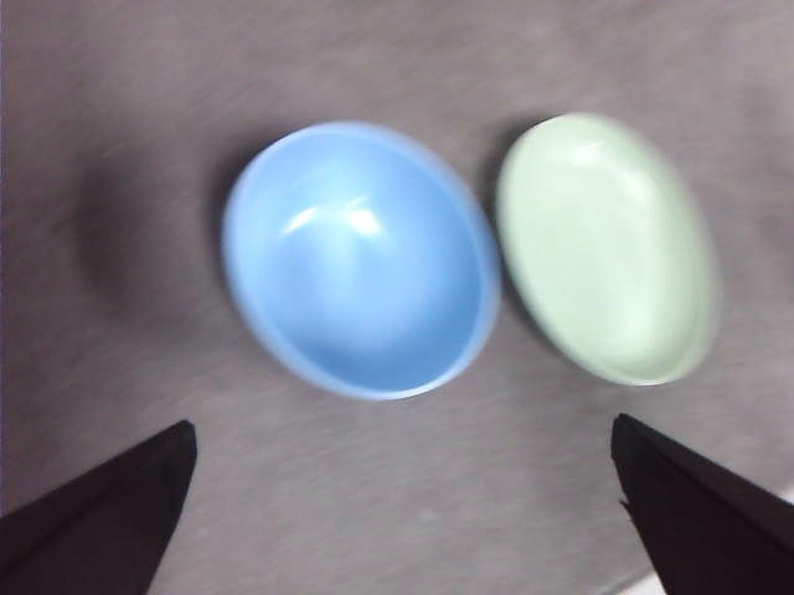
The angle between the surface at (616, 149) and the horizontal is 31 deg.
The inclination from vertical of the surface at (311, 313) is 79 deg.
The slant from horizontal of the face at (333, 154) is 67 deg.
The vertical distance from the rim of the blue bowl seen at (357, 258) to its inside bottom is 47 millimetres.
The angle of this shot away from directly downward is 31 deg.
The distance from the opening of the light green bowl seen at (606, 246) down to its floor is 18 millimetres.
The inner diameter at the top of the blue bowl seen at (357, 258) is 133 millimetres.
